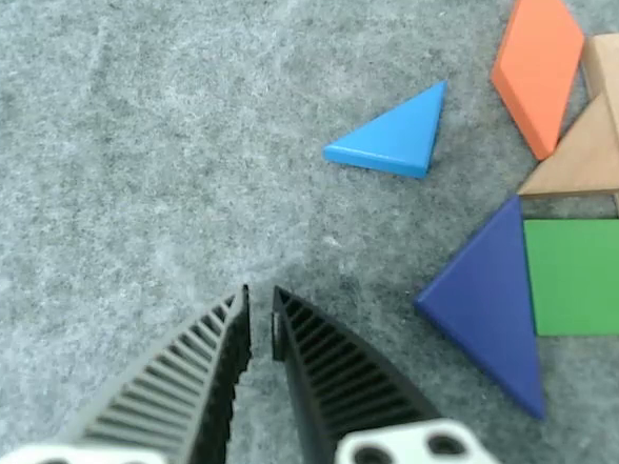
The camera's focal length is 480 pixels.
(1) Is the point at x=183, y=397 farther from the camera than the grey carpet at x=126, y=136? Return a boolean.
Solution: false
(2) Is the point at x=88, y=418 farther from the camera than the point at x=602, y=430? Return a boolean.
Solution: false
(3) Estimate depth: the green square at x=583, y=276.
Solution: about 153 millimetres
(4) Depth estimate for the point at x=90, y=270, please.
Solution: about 158 millimetres
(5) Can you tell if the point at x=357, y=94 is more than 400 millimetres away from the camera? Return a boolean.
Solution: false
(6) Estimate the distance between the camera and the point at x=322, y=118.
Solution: about 171 millimetres
